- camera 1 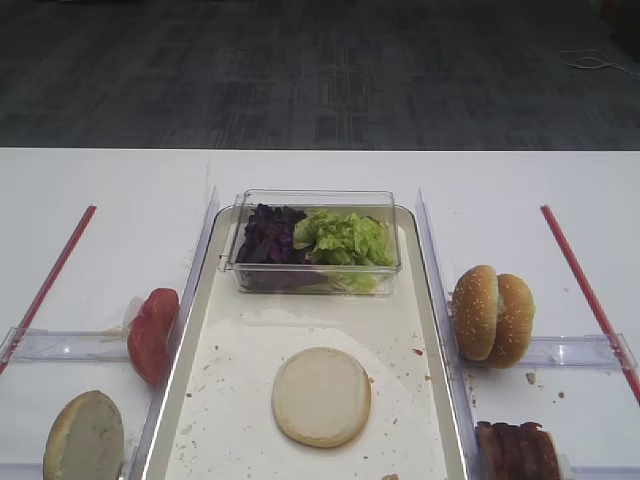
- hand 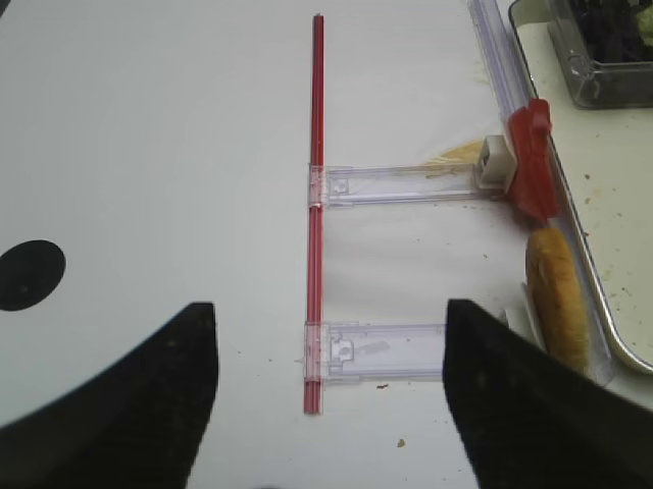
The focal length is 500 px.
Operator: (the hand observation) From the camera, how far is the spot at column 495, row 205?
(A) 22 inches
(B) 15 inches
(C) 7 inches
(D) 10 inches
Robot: B
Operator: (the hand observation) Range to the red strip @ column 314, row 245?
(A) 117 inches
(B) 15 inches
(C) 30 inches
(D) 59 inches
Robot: B
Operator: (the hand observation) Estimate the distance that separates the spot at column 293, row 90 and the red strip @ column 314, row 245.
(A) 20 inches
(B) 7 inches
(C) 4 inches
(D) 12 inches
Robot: B
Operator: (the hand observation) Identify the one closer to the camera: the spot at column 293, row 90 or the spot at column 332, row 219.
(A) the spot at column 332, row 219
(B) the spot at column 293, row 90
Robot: A
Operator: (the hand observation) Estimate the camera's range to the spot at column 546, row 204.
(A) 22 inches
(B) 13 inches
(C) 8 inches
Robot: B
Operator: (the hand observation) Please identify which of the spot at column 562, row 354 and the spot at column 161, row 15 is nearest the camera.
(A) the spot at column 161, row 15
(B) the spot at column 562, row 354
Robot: B
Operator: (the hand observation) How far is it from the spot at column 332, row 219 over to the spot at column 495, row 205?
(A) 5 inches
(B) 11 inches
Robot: A
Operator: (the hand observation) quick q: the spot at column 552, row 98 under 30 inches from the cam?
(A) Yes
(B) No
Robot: A
